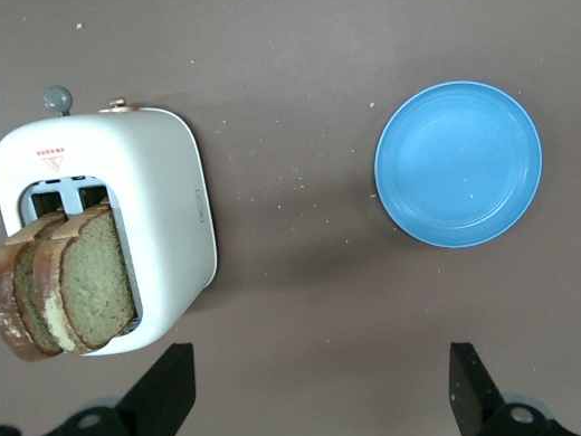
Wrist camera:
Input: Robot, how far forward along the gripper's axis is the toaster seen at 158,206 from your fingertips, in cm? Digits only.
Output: 23.4
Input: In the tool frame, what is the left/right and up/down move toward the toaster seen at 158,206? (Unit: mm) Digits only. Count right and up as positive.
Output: (-167, 25)
